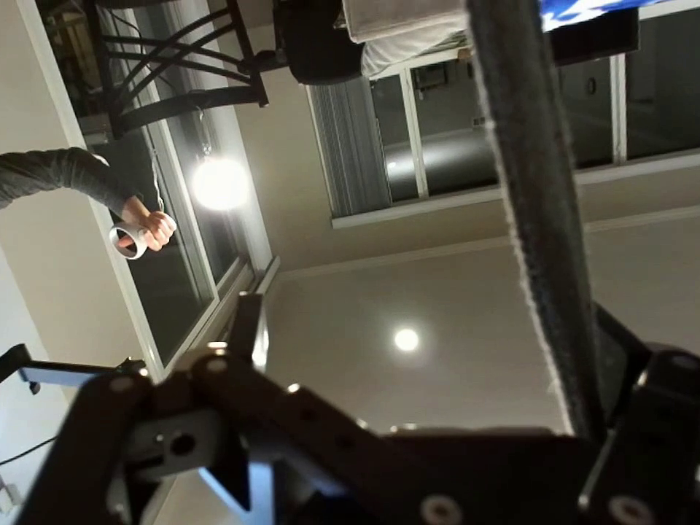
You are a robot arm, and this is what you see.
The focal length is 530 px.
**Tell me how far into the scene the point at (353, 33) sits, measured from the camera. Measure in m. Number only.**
1.12

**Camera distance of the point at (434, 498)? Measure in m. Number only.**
0.07

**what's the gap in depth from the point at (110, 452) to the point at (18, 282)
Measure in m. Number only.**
1.46

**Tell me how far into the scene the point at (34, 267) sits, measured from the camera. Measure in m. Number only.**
1.62

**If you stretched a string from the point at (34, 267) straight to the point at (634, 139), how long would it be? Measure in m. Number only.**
4.24

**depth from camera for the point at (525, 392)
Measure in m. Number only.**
2.57

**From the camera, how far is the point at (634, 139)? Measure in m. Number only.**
4.28

